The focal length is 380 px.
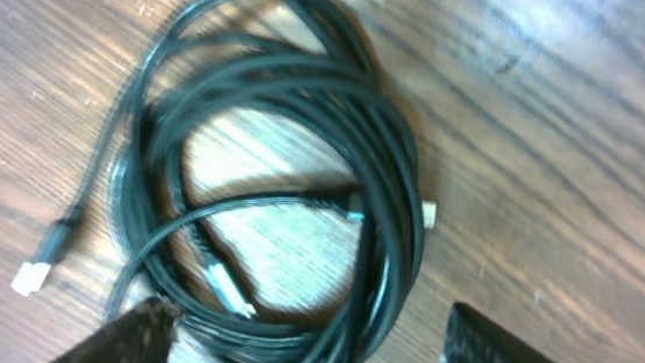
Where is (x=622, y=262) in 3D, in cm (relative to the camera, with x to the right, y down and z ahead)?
(9.3, 2.5, 12.0)

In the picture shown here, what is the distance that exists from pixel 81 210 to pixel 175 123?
0.225ft

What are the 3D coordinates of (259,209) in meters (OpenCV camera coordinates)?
(-0.024, 0.010, 0.142)

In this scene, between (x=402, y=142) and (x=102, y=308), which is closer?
(x=402, y=142)

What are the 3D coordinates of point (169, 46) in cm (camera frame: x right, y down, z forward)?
(-5.3, -4.7, 13.0)

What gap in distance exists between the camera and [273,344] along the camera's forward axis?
0.149 m

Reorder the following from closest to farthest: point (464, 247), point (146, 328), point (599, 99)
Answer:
point (146, 328) < point (599, 99) < point (464, 247)

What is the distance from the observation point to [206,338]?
6.26 inches

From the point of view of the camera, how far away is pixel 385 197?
11.5 centimetres

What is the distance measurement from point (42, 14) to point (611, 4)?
0.184m

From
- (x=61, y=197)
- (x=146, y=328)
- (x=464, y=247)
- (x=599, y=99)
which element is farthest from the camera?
(x=61, y=197)

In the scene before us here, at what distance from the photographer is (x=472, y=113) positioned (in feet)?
0.381

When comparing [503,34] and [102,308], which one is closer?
[503,34]

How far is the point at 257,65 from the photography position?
117 mm

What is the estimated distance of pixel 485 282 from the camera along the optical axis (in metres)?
0.132

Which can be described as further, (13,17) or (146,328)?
(13,17)

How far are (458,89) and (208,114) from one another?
80 millimetres

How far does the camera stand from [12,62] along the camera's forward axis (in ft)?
0.480

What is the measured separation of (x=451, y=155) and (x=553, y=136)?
0.096 feet

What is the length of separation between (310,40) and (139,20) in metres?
0.062

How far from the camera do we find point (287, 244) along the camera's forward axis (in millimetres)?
144

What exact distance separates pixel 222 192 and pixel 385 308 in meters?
0.072

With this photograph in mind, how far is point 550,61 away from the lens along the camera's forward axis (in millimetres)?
108
